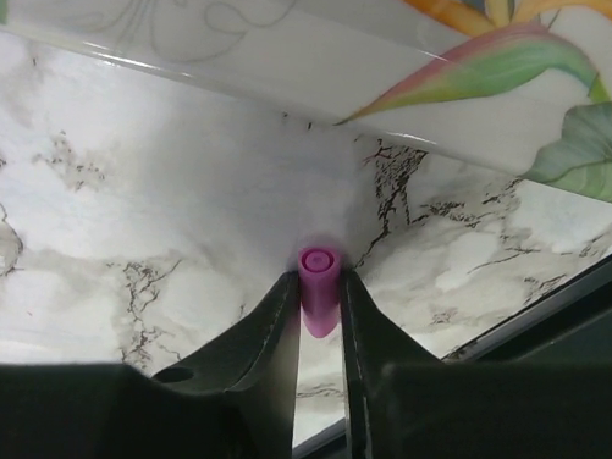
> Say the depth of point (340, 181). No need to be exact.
about 122 mm
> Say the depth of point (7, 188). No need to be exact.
about 128 mm
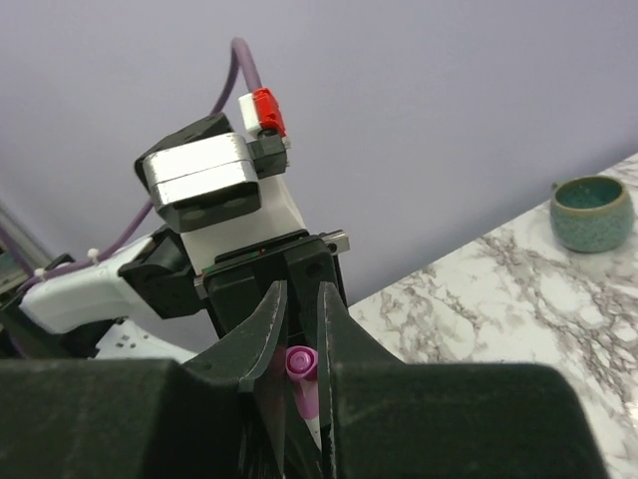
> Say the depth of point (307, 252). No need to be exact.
about 176 mm
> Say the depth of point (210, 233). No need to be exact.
about 181 mm
